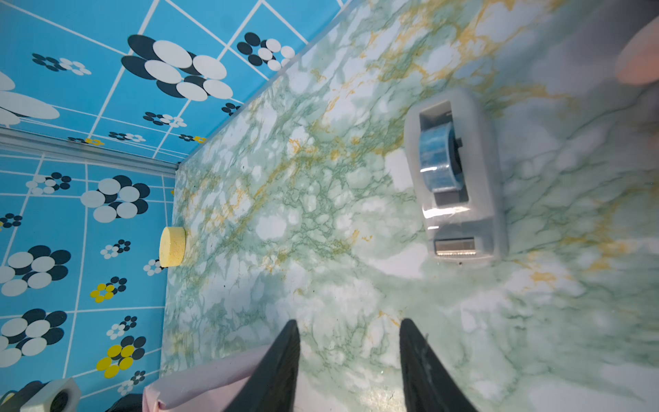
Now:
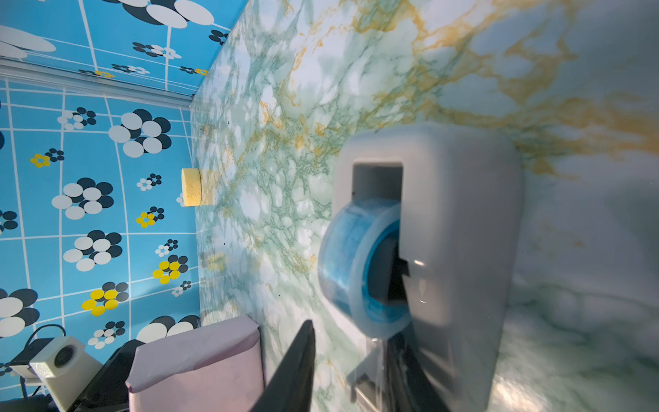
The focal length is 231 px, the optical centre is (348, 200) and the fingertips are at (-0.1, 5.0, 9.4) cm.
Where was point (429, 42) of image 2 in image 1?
[430, 78]
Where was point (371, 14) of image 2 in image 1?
[391, 72]
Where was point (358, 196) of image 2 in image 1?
[423, 129]
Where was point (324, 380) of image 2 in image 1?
[377, 336]
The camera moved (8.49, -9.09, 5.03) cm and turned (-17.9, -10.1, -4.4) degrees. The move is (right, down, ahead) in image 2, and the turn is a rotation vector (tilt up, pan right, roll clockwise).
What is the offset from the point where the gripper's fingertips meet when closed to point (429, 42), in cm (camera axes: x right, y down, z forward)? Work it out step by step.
In image 1: (430, 78)
Lens distortion: small
Corrected for the turn = (430, 78) rotated by (17.9, 10.1, 4.4) degrees = (528, -47)
Shift in x = 528 - 429 = 99 px
Pixels from centre = 528 - 348 = 180 px
Depth = (focal length * move right - pixels from centre * move ahead) / shift = (231 * 8.49 - 180 * 5.03) / 99 = (1961.19 - 905.4) / 99 = 1055.79 / 99 = 10.7 cm
Right of the camera ≈ 3.8 cm
Down from the camera ≈ -6.9 cm
From the fingertips = (right, down, depth) - fingertips = (3.8, -6.9, 10.7) - (-0.1, 5.0, 9.4) = (3.9, -11.9, 1.3) cm
Would the fingertips close on that exact spot? no
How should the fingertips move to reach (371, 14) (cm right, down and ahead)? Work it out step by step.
In image 1: (391, 72)
Lens distortion: small
Corrected for the turn = (391, 72) rotated by (17.9, 10.1, 4.4) degrees = (472, -54)
Shift in x = 472 - 371 = 101 px
Pixels from centre = 472 - 348 = 124 px
Depth = (focal length * move right - pixels from centre * move ahead) / shift = (231 * 8.49 - 124 * 5.03) / 101 = (1961.19 - 623.72) / 101 = 1337.47 / 101 = 13.2 cm
Right of the camera ≈ 1.3 cm
Down from the camera ≈ -10.0 cm
From the fingertips = (right, down, depth) - fingertips = (1.3, -10.0, 13.2) - (-0.1, 5.0, 9.4) = (1.4, -15.0, 3.8) cm
Would the fingertips close on that exact spot? no
